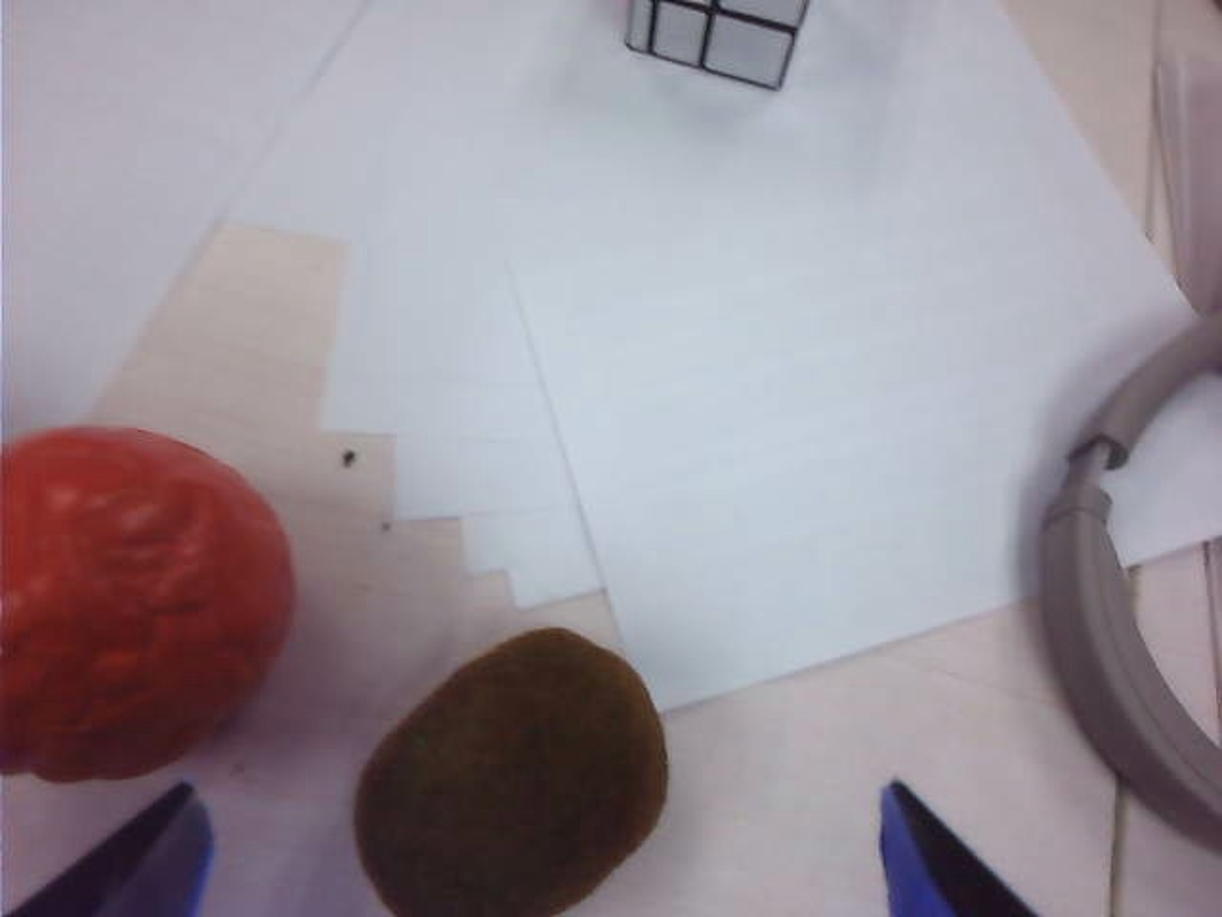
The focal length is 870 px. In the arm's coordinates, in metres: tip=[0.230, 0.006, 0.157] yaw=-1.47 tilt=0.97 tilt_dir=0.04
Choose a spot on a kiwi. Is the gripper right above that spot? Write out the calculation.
Kiwi: at (512, 774)
Going straight down, the gripper lands at: (546, 813)
Error right in the image ≈ -0.007 m
Error up in the image ≈ 0.007 m
Image right, in the arm's axes = (cos(yaw), sin(yaw)) = (cos(-1.47), sin(-1.47)) = (0.101, -0.995)
Image up, in the arm's axes = (-sin(yaw), cos(yaw)) = (0.995, 0.101)
Move = error right * image right + error up * image up = -0.007 * (0.101, -0.995) + 0.007 * (0.995, 0.101) = (0.006, 0.008) m
New position = tip + move = (0.230, 0.006) + (0.006, 0.008) = (0.236, 0.014) m
Length of the move = sqrt(0.006^2 + 0.008^2) = 0.010 m
Lined up (within 0.02 m)? 0.010 < 0.02, so yes
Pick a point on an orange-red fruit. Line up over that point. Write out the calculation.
Orange-red fruit: at (134, 602)
Going straight down, the gripper lands at: (546, 813)
Error right in the image ≈ -0.078 m
Error up in the image ≈ 0.034 m
Image right, in the arm's axes = (cos(yaw), sin(yaw)) = (cos(-1.47), sin(-1.47)) = (0.101, -0.995)
Image up, in the arm's axes = (-sin(yaw), cos(yaw)) = (0.995, 0.101)
Move = error right * image right + error up * image up = -0.078 * (0.101, -0.995) + 0.034 * (0.995, 0.101) = (0.026, 0.081) m
New position = tip + move = (0.230, 0.006) + (0.026, 0.081) = (0.256, 0.087) m
Length of the move = sqrt(0.026^2 + 0.081^2) = 0.085 m
Lined up already (within 0.02 m)? 0.085 >= 0.02, so no
